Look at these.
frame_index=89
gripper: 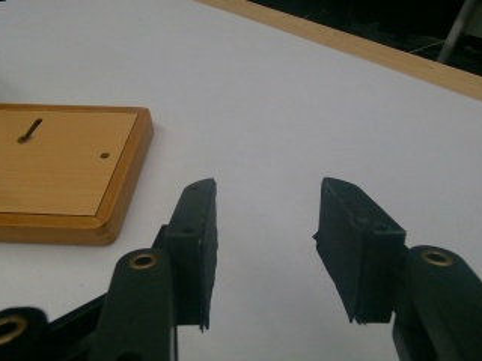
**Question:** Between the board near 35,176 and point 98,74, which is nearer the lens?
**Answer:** For point 98,74 versus the board near 35,176, closer to the camera is the board near 35,176.

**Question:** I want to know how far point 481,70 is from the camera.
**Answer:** The camera is separated from point 481,70 by 182.0cm.

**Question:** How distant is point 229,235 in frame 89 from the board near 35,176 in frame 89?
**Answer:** Going straight from the board near 35,176 in frame 89 to point 229,235 in frame 89 covers 13.5cm.

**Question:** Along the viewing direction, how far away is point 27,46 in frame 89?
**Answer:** The distance from the camera to point 27,46 in frame 89 is 38.4cm.

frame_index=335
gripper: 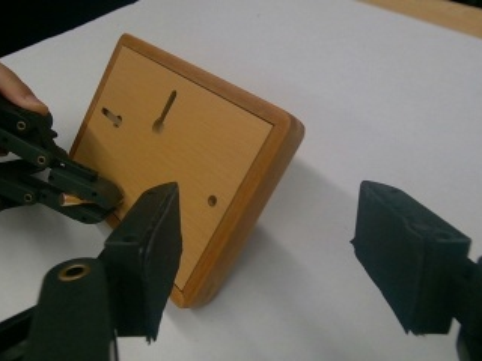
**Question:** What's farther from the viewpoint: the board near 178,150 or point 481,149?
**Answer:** Given the board near 178,150 and point 481,149, the farther one from the lens is point 481,149.

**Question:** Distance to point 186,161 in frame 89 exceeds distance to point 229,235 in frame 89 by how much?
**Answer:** Point 186,161 in frame 89 is farther from the camera than point 229,235 in frame 89 by 4.5cm.

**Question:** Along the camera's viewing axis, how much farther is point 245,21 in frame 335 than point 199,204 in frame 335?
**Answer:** Relative to the camera, point 245,21 in frame 335 is deeper than point 199,204 in frame 335 by 22.6cm.

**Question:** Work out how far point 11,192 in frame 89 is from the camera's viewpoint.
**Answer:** The image puts point 11,192 in frame 89 at a depth of 20.7cm.

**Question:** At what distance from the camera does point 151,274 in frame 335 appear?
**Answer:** The depth of point 151,274 in frame 335 is 7.3cm.

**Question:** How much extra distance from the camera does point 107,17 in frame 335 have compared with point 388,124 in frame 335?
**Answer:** Point 107,17 in frame 335 is more remote from the camera than point 388,124 in frame 335 by 22.2cm.

